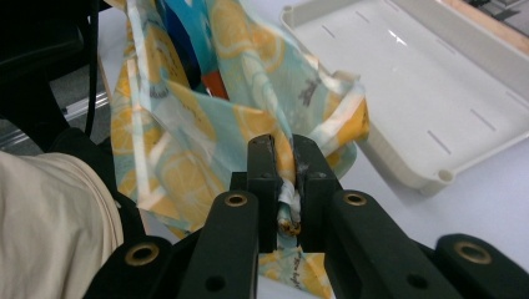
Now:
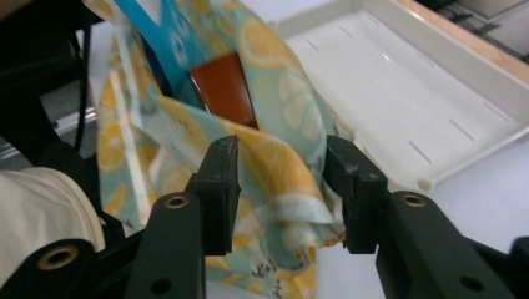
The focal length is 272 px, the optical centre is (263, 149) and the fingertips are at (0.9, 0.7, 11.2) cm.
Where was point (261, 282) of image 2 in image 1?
[279, 268]
